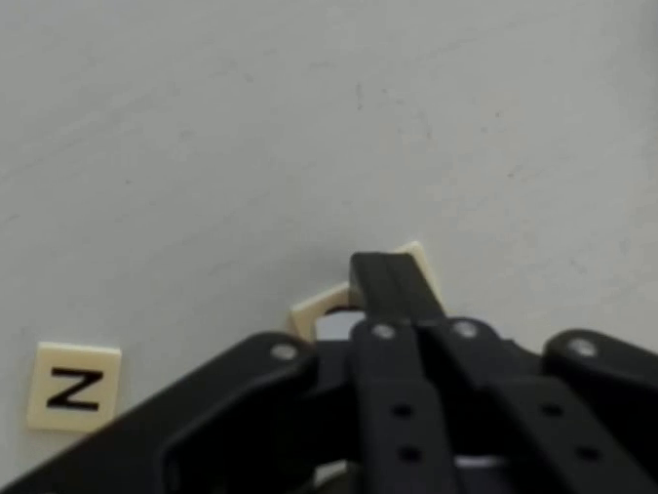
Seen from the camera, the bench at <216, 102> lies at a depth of 169 mm.
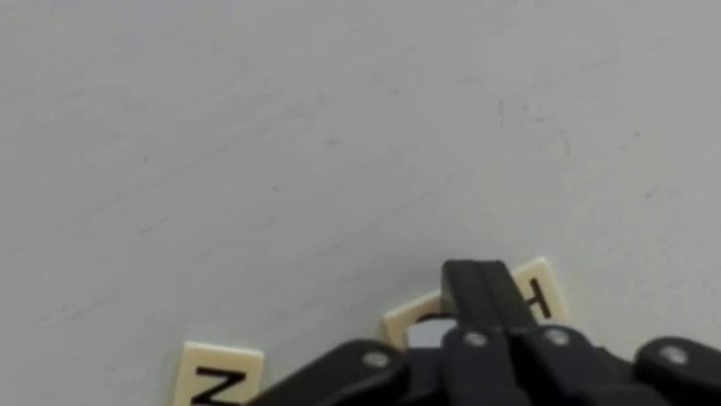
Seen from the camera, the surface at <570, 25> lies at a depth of 189 mm.
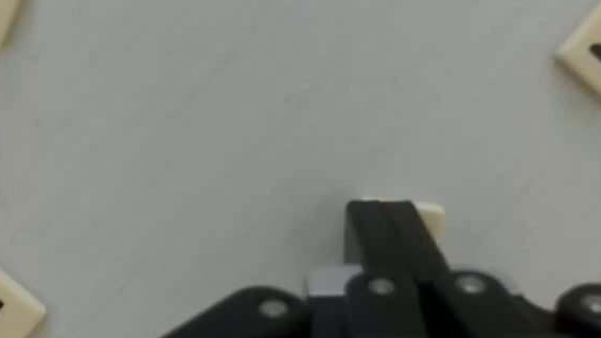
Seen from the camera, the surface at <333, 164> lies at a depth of 177 mm.
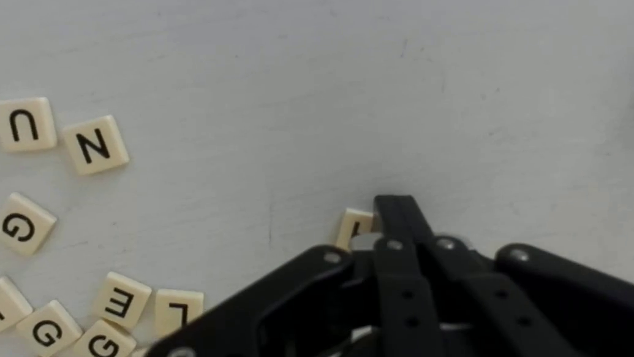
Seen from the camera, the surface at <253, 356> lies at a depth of 88 mm.
